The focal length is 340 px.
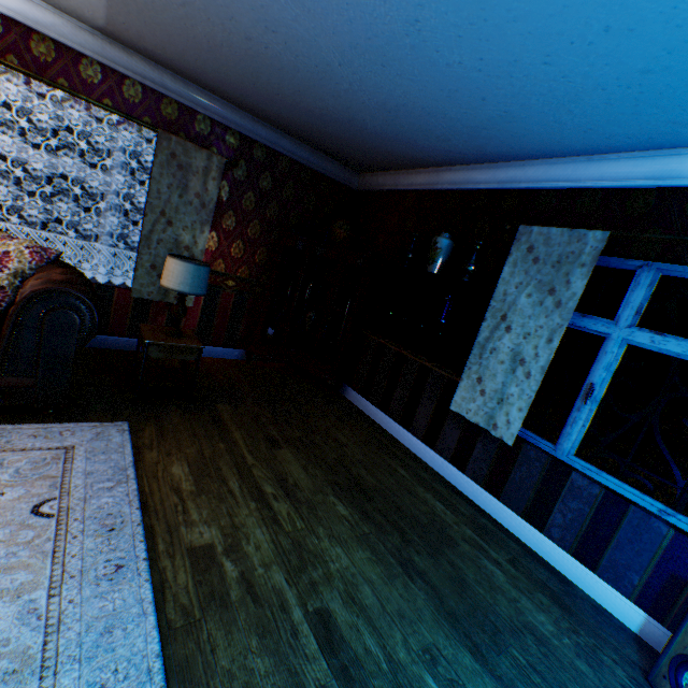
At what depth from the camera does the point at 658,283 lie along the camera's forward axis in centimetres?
276

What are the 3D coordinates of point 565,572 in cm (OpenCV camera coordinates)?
(175, 180, 271)

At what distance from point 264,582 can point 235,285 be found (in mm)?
3845

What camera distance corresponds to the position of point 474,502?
335 centimetres

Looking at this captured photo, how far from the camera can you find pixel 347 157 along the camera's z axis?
15.3 feet

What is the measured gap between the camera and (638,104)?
6.82 feet

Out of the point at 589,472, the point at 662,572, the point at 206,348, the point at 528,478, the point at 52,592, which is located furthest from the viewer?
the point at 206,348

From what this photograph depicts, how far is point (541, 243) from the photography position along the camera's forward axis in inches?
119

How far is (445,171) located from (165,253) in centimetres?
347

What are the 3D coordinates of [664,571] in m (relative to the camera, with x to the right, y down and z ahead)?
(2.13, 1.51, 2.29)

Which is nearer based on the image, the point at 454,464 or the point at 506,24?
the point at 506,24

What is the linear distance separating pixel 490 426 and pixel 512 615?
4.76ft

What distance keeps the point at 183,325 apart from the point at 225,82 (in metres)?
2.86

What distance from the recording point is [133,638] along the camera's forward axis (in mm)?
1457

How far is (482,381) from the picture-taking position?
3340mm

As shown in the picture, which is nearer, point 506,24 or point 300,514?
point 506,24

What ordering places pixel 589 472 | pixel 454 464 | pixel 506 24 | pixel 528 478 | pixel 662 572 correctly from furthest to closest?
pixel 454 464 > pixel 528 478 > pixel 589 472 > pixel 662 572 > pixel 506 24

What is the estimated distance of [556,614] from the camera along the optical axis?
2311mm

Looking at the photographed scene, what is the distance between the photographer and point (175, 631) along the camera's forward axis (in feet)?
5.13

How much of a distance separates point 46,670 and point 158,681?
40 centimetres

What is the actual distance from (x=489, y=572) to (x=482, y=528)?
1.67ft

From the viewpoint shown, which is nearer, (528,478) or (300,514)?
(300,514)

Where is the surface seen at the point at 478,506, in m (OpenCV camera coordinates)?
(1.30, 1.56, 3.30)
